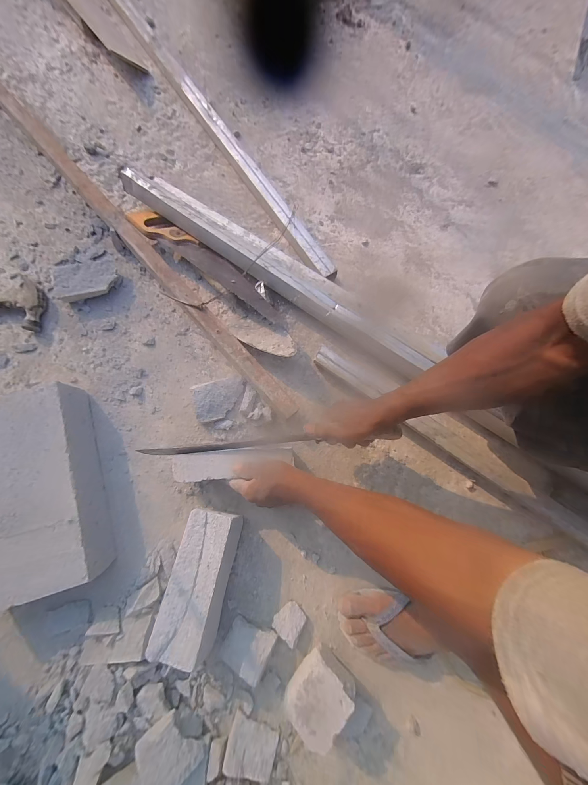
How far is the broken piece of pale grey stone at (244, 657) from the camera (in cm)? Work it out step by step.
Endpoints: (272, 630), (248, 685)
True span ≈ 9.6 cm
Apparent span = √((272 − 248)² + (685 − 630)²) = 60 px
Focal length ≈ 270 px
Depth = focal length × true span / apparent span = 270 × 9.6 / 60 = 43.2 cm
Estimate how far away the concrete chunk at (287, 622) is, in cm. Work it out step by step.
Endpoints: (278, 636), (303, 611)
True span ≈ 6.0 cm
Apparent span = √((303 − 278)² + (636 − 611)²) = 35 px
Depth = focal length × true span / apparent span = 270 × 6.0 / 35 = 46.3 cm
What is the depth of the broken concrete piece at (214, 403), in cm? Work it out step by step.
Endpoints: (192, 398), (245, 385)
True span ≈ 10.7 cm
Apparent span = √((245 − 192)² + (398 − 385)²) = 55 px
Depth = focal length × true span / apparent span = 270 × 10.7 / 55 = 52.5 cm
